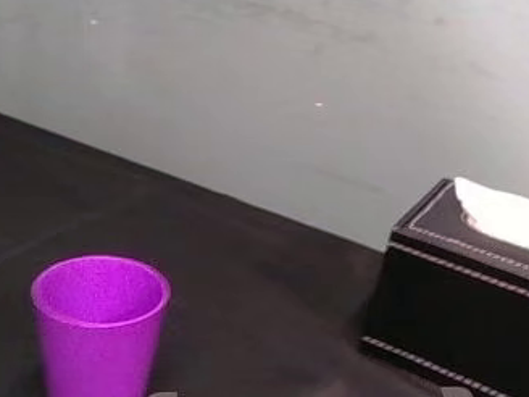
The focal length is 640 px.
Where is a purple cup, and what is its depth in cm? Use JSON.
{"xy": [99, 304], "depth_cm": 34.9}
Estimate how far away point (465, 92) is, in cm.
74.2
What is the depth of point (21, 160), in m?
0.637
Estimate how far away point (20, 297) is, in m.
0.429
